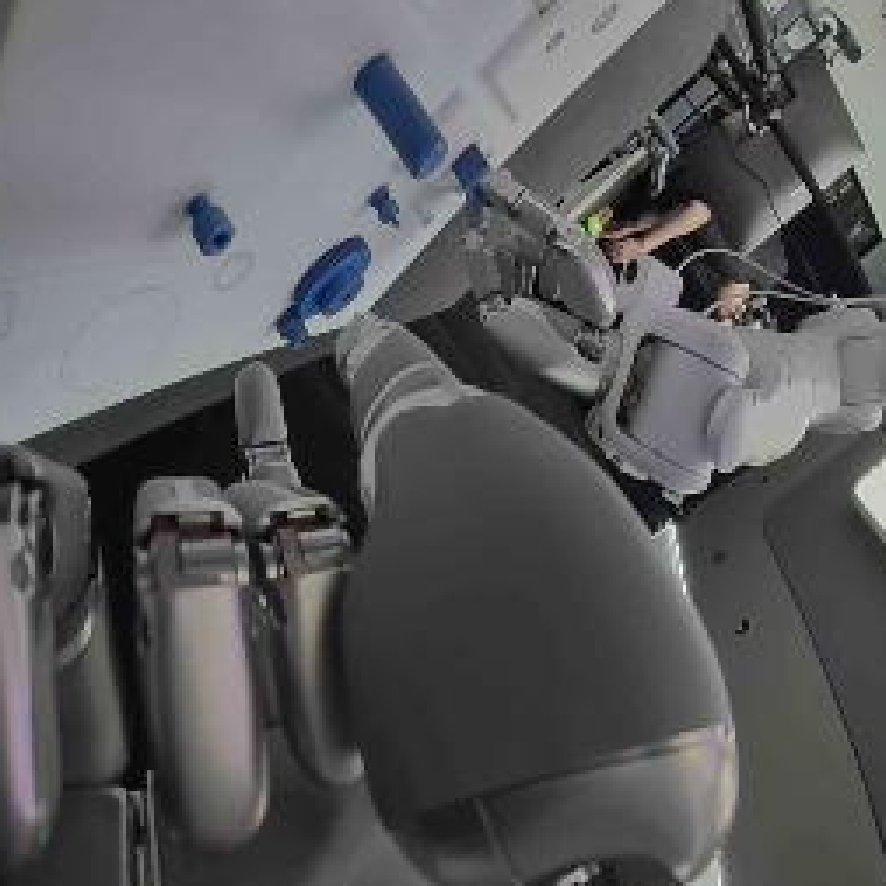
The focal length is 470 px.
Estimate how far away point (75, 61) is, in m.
0.074
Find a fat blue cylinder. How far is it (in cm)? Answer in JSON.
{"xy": [379, 82], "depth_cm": 14.4}
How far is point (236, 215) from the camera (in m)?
0.170
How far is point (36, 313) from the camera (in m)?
0.137
